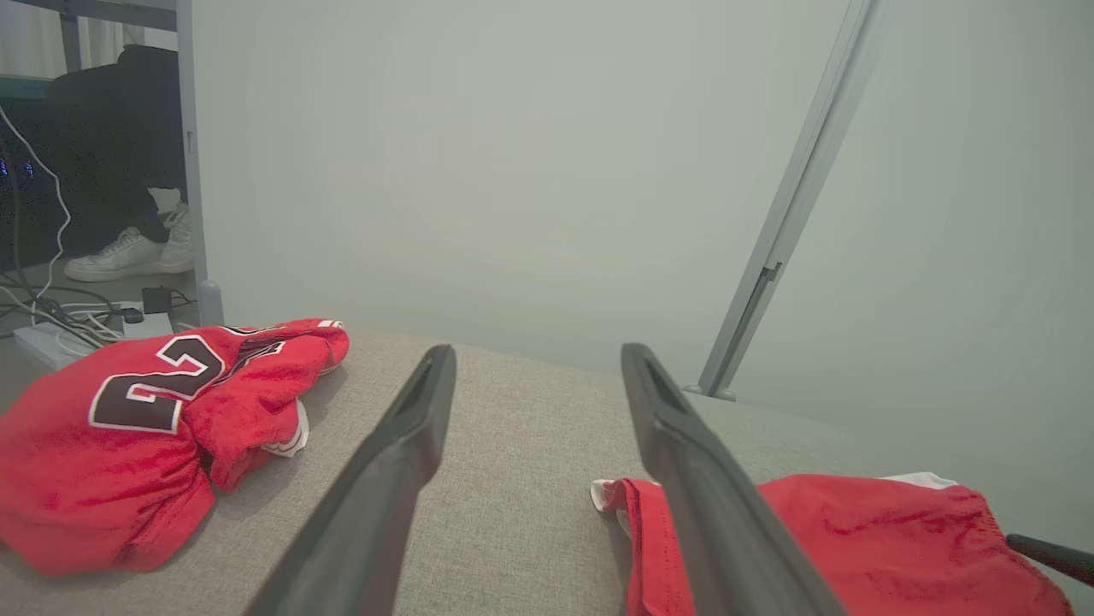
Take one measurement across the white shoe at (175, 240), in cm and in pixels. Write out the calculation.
Physical size ≈ 18.9 cm
Edge pixels: (175, 210), (175, 273)
Apparent size = 273 − 210 = 63 px
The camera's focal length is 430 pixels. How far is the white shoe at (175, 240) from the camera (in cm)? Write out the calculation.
Depth = focal length × physical size / apparent size = 430 × 18.9 / 63 = 129.0 cm
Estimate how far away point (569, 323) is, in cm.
76.7
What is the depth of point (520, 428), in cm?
35.9
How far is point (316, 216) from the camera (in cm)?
70.7
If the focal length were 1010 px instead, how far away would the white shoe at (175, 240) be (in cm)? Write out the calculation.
Depth = focal length × physical size / apparent size = 1010 × 18.9 / 63 = 303.0 cm
